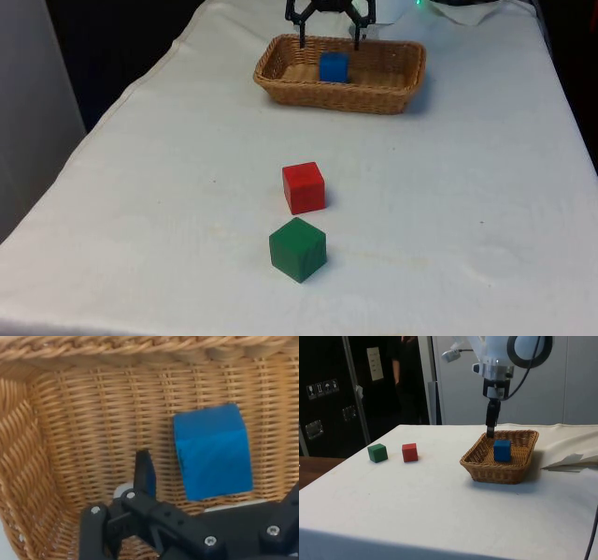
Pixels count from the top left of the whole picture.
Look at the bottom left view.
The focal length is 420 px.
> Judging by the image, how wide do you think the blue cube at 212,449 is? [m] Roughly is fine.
roughly 0.05 m
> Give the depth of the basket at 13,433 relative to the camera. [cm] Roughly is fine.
roughly 31 cm
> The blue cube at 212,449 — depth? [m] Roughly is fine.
roughly 0.28 m
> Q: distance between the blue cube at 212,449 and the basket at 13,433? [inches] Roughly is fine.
roughly 6 in
